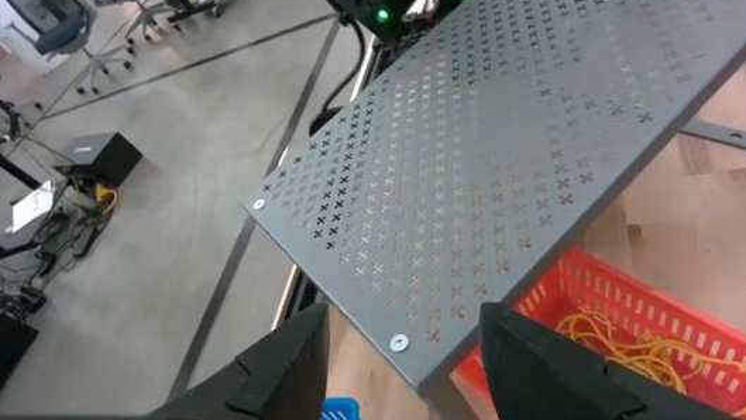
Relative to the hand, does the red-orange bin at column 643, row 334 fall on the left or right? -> right
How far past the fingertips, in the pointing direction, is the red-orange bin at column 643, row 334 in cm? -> 14.8 centimetres
